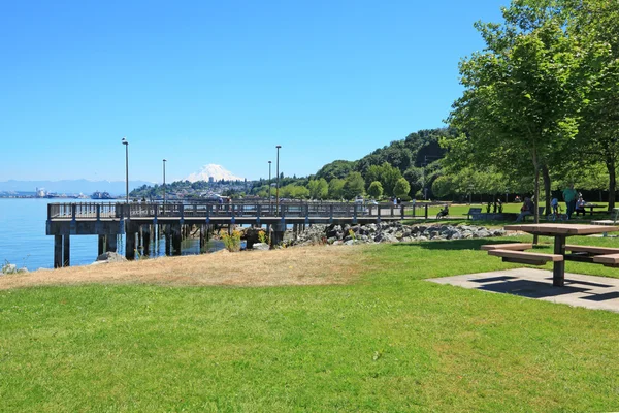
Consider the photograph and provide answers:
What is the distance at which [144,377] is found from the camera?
5254 mm

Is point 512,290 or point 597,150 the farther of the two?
point 597,150

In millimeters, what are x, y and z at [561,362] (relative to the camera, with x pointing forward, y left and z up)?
(5574, -2739, -1697)

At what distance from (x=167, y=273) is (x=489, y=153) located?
20.5 metres

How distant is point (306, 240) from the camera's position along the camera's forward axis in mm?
43781

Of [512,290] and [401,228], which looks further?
[401,228]

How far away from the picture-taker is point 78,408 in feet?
15.1

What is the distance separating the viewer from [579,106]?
53.4 ft

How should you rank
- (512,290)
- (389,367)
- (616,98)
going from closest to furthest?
1. (389,367)
2. (512,290)
3. (616,98)

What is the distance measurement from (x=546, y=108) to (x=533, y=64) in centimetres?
147

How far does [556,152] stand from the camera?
27.7m

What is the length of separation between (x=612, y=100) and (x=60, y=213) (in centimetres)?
3253

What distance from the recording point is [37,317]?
309 inches

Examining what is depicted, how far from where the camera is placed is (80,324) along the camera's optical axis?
7.32 m

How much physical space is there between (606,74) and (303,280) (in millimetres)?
15195

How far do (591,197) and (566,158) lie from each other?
40.1 metres

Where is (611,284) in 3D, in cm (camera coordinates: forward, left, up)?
(1008, -592, -153)

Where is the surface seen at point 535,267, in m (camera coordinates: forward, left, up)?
(12.54, -5.53, -1.50)

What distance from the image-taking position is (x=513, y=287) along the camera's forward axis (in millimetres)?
9852

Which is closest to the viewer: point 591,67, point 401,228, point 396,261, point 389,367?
point 389,367

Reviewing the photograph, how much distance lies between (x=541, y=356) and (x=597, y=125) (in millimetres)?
24810

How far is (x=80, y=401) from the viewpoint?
186 inches

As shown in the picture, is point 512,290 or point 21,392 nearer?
point 21,392
